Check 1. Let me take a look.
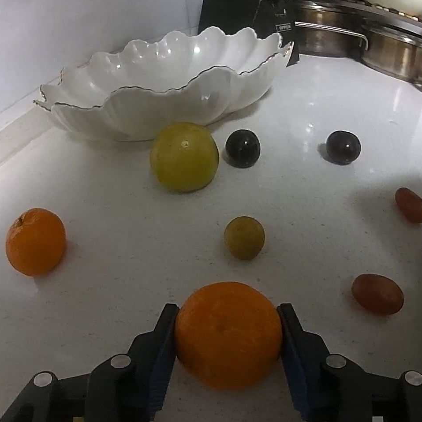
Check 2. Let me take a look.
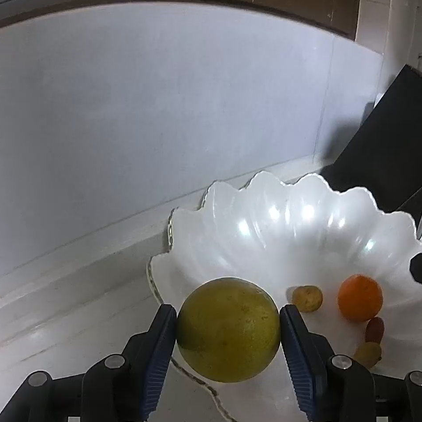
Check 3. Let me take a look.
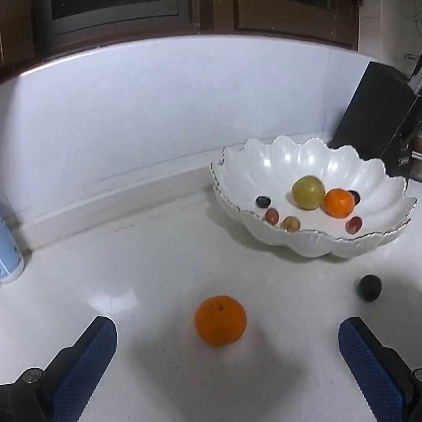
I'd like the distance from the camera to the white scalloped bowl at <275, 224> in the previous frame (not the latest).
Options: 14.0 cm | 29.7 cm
29.7 cm
